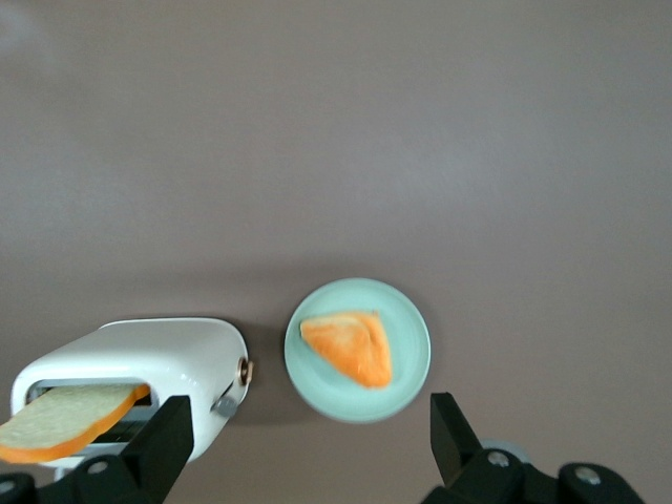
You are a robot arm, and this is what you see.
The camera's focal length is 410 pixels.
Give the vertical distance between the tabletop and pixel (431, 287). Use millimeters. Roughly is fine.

0

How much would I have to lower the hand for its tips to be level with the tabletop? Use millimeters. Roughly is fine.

413

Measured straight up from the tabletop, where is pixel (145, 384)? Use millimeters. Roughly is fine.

146

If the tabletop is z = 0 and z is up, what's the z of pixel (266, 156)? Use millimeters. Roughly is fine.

0

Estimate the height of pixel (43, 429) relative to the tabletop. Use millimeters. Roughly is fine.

215

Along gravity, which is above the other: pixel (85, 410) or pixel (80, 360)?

pixel (85, 410)

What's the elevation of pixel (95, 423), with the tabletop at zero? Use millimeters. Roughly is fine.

204

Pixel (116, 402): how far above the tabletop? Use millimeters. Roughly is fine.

174

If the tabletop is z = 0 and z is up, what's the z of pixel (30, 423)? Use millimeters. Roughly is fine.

206

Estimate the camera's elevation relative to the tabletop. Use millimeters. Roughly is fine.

561

